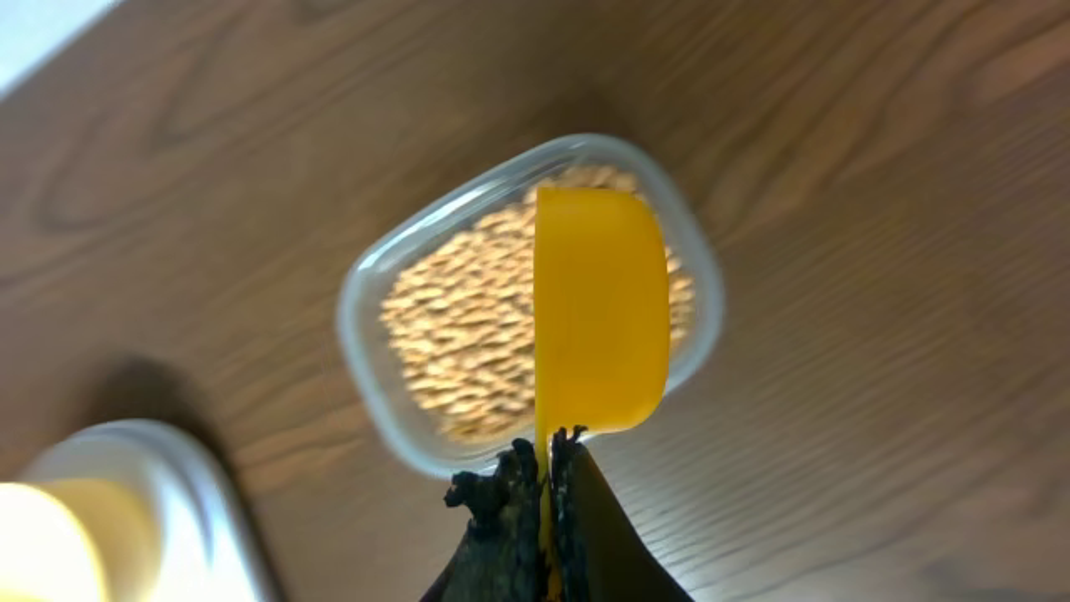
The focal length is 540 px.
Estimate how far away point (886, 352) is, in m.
0.267
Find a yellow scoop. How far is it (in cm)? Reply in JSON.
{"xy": [599, 248], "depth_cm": 10.3}
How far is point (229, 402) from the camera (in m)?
0.346
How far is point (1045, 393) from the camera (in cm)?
25.2
